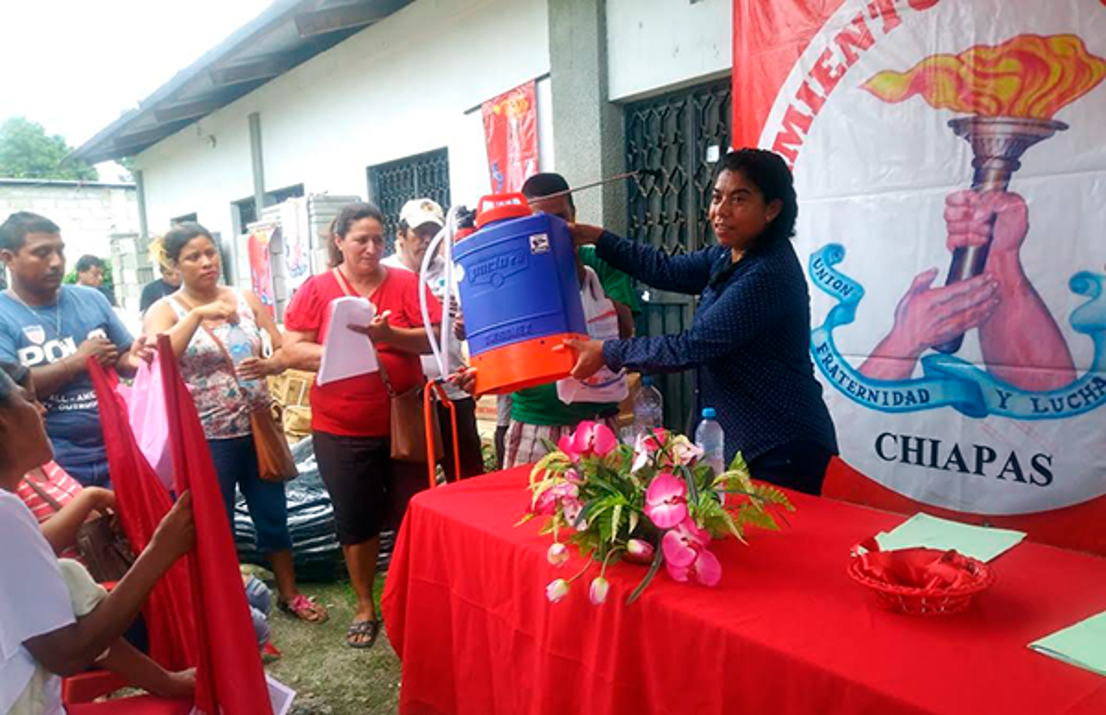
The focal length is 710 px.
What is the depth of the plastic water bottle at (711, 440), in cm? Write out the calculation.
Edges: (713, 408), (715, 473)
Real size ≈ 16.2 cm
Size in pixels = √((715 - 713)² + (473 - 408)²) = 65 px
Distance = focal length × real size / size in pixels = 710 × 16.2 / 65 = 177.0 cm
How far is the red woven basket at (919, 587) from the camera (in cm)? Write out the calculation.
Edges: (849, 573), (989, 573)
Real size ≈ 21.8 cm
Size in pixels = 989 - 849 = 140 px
Distance = focal length × real size / size in pixels = 710 × 21.8 / 140 = 110.6 cm
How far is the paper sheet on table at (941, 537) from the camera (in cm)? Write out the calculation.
Edges: (880, 532), (1010, 549)
Real size ≈ 25.6 cm
Size in pixels = √((1010 - 880)² + (549 - 532)²) = 131 px
Distance = focal length × real size / size in pixels = 710 × 25.6 / 131 = 138.7 cm
